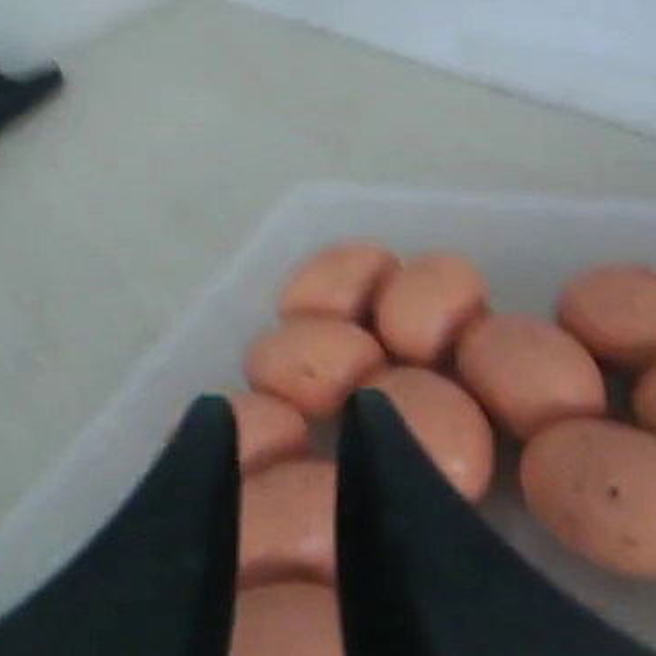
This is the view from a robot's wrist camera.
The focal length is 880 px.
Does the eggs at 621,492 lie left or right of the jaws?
right
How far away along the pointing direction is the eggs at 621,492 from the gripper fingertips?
10.5 centimetres
